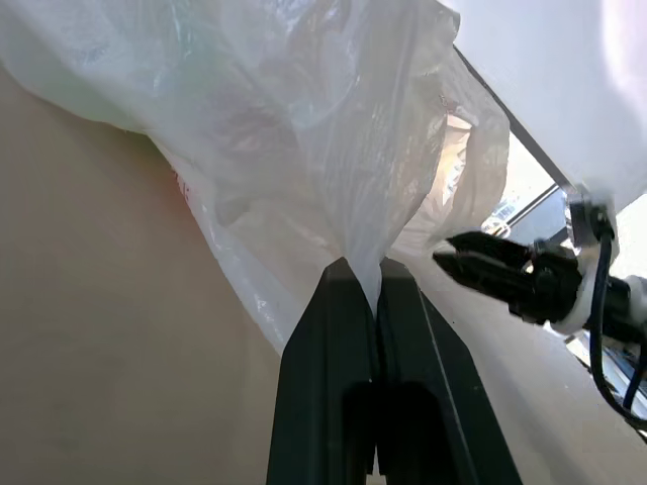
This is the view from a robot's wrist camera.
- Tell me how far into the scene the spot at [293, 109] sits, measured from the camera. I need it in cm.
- Roughly 10.3 centimetres.
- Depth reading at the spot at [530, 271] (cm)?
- Its depth is about 30.3 centimetres.
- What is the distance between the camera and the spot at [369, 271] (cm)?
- Looks like 7.9 centimetres.
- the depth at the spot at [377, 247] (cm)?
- Estimated at 8.3 centimetres.
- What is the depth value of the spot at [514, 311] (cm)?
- It's 32.1 centimetres away.
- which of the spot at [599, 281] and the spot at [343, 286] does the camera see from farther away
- the spot at [599, 281]
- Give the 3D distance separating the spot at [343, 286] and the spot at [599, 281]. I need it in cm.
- They're about 27.3 centimetres apart.
